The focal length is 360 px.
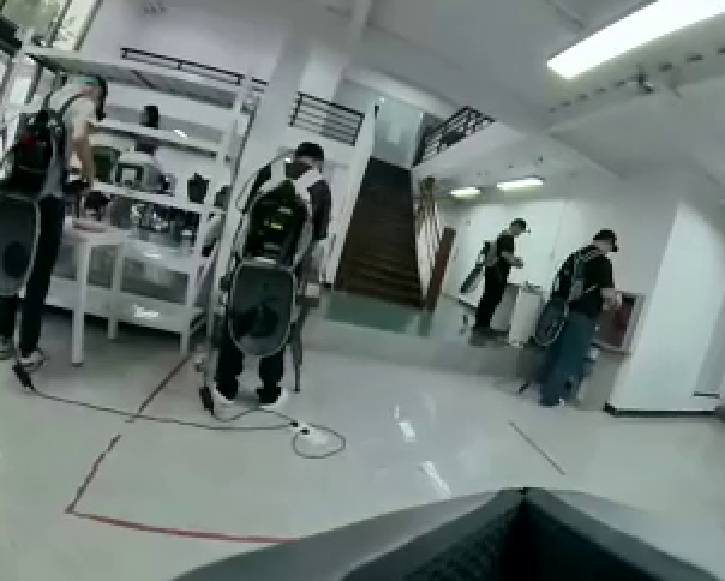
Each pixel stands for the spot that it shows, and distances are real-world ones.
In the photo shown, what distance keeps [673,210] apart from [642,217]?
38.2 centimetres

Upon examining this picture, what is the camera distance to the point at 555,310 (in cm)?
286.8

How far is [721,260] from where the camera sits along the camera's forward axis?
2.76m

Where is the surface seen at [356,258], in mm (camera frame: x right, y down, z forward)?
(-93, -473, 5526)

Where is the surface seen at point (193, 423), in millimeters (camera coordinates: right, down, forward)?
(-917, 661, 1921)

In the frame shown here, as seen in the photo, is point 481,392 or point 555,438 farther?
point 481,392

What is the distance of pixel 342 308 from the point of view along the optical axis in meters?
4.16

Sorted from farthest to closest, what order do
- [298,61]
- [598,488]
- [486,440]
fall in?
[298,61], [486,440], [598,488]

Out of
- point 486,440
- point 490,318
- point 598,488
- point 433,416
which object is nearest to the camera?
point 598,488

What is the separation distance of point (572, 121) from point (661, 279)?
72.02 inches

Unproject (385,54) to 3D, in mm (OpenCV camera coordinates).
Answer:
(63, -2120, 3077)

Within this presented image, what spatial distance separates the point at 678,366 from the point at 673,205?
1.89 m

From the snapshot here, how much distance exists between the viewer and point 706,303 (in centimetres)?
283.5

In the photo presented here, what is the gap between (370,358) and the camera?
358.3cm

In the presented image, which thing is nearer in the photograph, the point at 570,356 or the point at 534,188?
the point at 570,356

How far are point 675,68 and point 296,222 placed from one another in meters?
2.63

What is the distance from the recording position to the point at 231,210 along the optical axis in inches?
121.66

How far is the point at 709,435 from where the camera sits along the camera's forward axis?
8.193 ft

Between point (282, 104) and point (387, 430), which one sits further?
point (282, 104)

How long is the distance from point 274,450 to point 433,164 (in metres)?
4.98

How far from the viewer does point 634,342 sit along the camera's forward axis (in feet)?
9.23

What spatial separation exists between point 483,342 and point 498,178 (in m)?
2.63

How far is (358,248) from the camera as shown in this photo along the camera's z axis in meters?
5.56
